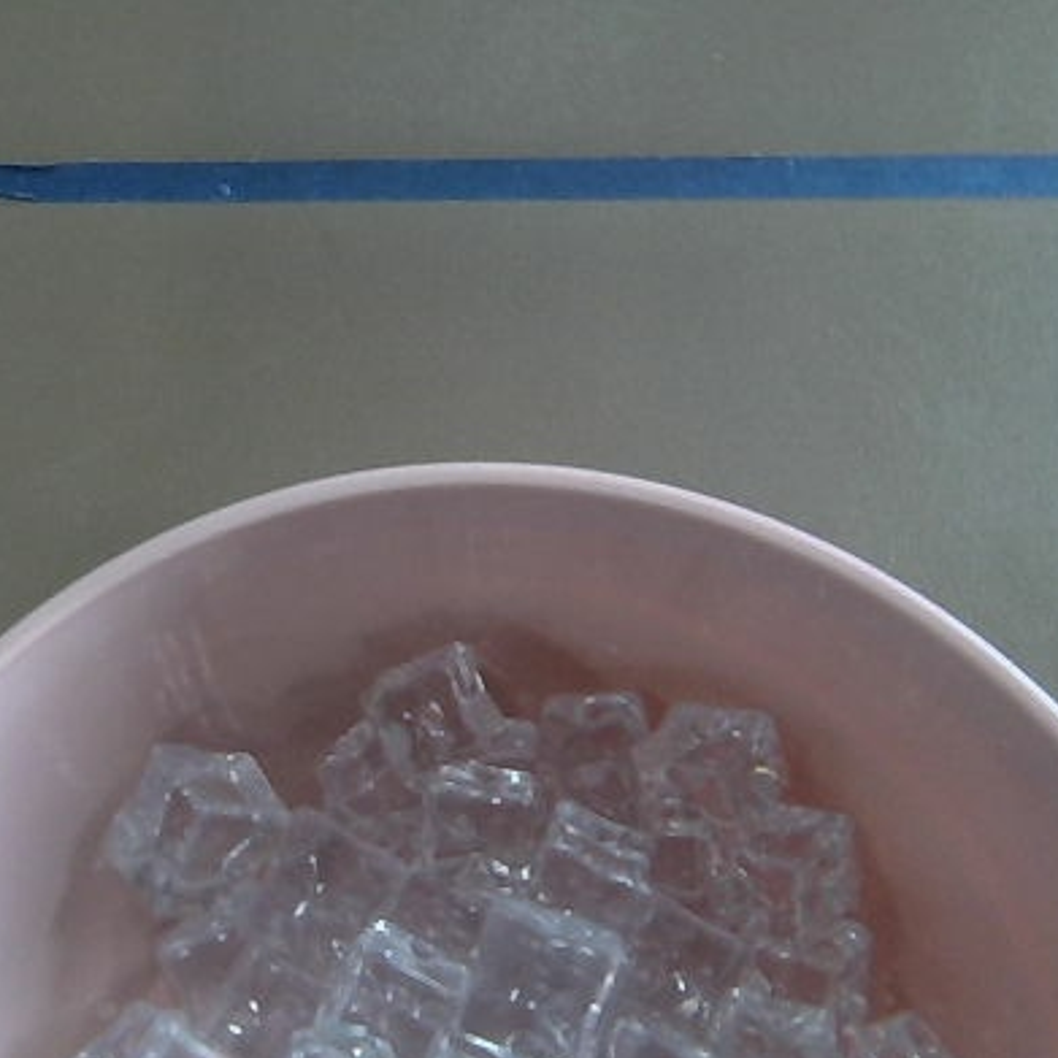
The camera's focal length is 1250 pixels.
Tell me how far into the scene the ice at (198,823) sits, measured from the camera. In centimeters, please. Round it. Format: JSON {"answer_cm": 23}
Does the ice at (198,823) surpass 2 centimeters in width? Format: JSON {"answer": true}
